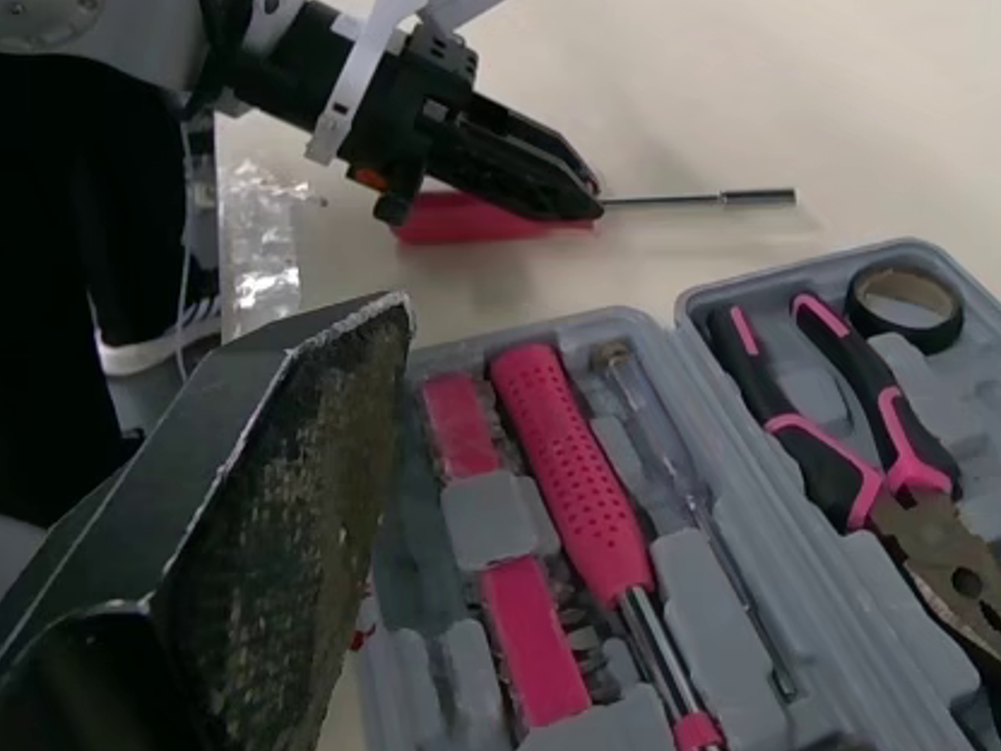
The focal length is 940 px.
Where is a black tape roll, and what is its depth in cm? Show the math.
Position in the image: (915, 287)
Opposite edges: (849, 288), (961, 324)
Apparent span = sqrt((961 - 849)^2 + (324 - 288)^2) = 118 px
Real span ≈ 4.3 cm
Distance = focal length * real span / apparent span = 940 * 4.3 / 118 = 34.3 cm
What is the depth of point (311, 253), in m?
0.389
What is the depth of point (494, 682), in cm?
23.1
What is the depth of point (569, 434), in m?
0.293
